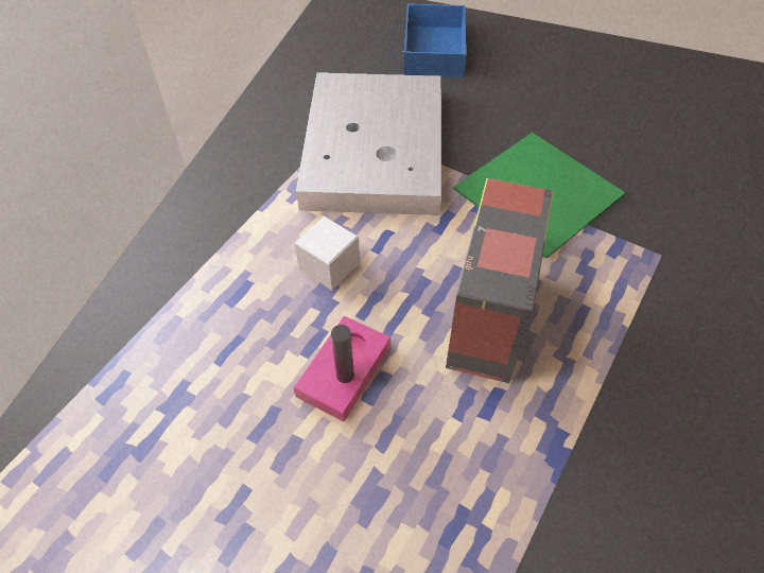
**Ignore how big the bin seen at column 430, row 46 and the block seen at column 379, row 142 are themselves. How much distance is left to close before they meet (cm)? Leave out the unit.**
3.1

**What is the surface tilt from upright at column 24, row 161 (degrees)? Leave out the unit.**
0

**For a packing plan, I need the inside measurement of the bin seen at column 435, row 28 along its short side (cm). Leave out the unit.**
5.7

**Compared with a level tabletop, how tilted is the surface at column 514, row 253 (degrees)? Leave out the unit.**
0

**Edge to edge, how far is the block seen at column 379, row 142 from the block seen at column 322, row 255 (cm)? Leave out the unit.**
3.5

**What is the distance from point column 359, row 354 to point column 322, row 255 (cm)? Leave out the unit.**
7.9

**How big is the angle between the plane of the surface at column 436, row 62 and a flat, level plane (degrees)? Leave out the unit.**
90

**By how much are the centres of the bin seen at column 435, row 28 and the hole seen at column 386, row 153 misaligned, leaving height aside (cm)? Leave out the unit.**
18.9

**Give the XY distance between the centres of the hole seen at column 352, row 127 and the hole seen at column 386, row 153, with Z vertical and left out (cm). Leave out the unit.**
4.5

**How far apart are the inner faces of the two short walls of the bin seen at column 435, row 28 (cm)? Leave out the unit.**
8.3

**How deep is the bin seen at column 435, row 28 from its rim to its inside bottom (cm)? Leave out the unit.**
2.5

